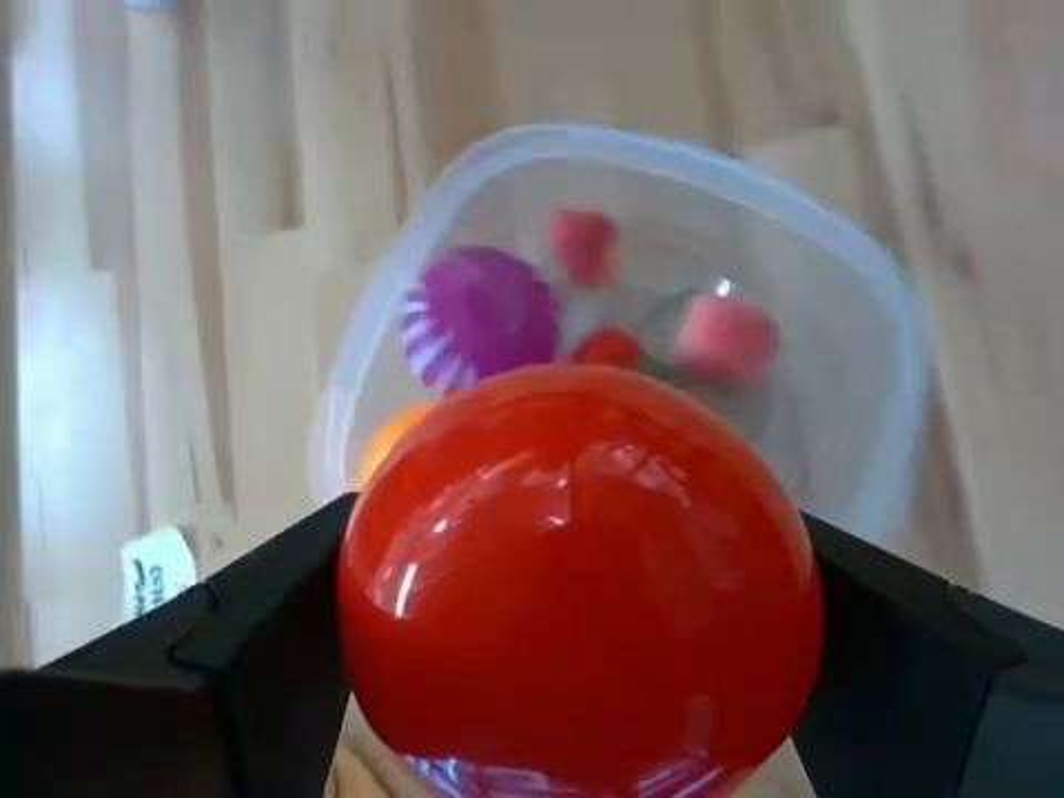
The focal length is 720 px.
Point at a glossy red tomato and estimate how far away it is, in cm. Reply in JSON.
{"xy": [581, 588], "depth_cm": 7.0}
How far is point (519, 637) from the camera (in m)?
0.071
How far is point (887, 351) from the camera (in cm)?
23.0
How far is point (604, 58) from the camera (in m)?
0.270
